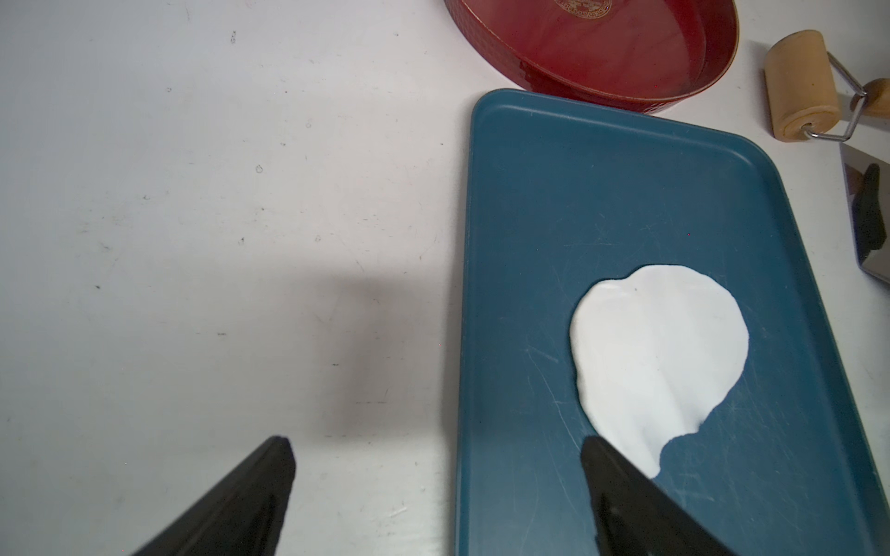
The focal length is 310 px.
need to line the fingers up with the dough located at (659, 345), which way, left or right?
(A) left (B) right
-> B
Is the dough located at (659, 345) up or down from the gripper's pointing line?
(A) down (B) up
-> A
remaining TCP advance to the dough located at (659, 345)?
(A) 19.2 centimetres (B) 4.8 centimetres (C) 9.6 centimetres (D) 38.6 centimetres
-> C
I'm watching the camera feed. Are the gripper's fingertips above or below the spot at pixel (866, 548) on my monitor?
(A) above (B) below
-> A
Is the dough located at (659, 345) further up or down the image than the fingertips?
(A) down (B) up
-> B
